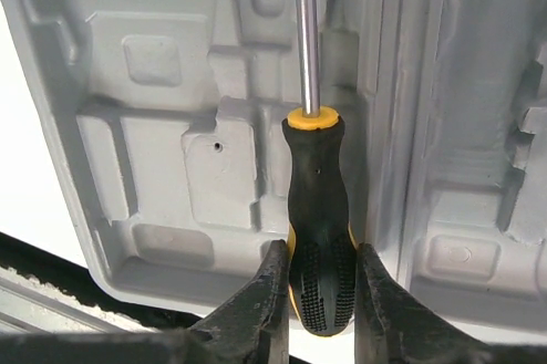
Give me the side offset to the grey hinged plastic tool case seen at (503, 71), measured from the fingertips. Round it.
5 centimeters to the right
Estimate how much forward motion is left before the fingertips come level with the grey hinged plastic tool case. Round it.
3 centimeters
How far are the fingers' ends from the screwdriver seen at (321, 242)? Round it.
2 centimeters
